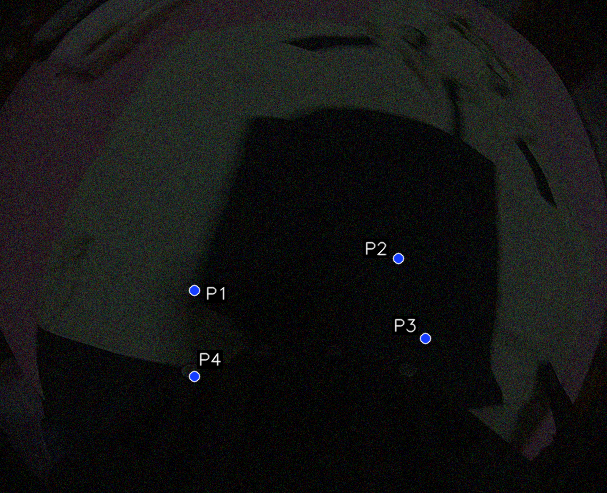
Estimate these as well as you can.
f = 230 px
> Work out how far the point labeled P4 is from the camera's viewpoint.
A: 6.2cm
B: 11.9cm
A
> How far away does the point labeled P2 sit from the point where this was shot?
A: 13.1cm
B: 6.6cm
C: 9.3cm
A
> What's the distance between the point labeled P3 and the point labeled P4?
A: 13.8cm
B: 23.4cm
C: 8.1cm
A
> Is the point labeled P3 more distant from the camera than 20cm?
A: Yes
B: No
B
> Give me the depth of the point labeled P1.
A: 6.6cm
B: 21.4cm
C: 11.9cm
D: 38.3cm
C
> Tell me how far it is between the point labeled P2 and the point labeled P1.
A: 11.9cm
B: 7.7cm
A
